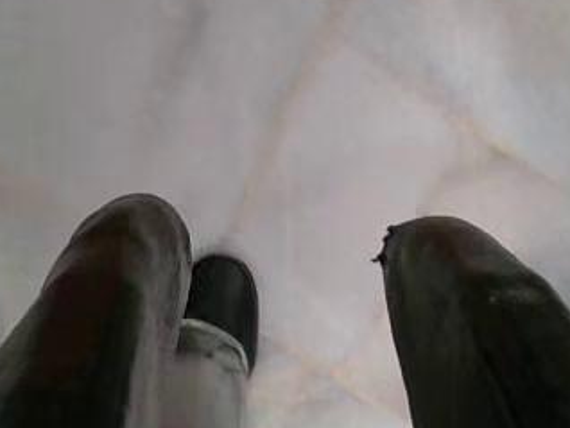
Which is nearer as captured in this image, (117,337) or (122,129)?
(117,337)

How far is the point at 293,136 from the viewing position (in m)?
0.626

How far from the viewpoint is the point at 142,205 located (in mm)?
86

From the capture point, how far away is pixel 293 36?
2.045 ft

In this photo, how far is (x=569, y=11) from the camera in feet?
2.112

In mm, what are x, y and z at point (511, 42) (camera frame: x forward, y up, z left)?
(639, 152, -198)

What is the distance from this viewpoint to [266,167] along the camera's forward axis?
2.051 feet

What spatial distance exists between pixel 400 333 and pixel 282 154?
1.763 ft

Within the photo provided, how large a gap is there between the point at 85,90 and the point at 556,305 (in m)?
0.589

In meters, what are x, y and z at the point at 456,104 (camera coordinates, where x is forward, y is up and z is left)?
(0.636, 0.096, -0.148)

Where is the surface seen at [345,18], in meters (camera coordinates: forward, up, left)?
(0.626, 0.171, -0.051)

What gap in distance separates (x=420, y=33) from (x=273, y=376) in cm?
32.8

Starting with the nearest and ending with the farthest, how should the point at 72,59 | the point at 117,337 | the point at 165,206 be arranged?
the point at 117,337, the point at 165,206, the point at 72,59

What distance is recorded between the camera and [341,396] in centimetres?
63.5

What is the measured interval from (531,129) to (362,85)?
0.154 meters

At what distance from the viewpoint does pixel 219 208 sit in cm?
62.4

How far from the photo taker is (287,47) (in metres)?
0.623

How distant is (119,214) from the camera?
0.082m

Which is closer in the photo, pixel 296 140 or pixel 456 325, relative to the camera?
pixel 456 325

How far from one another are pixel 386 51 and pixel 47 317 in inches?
23.40

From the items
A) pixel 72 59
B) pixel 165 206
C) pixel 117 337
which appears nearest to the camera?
pixel 117 337

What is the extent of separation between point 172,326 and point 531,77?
61.5cm

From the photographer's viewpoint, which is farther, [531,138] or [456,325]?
[531,138]
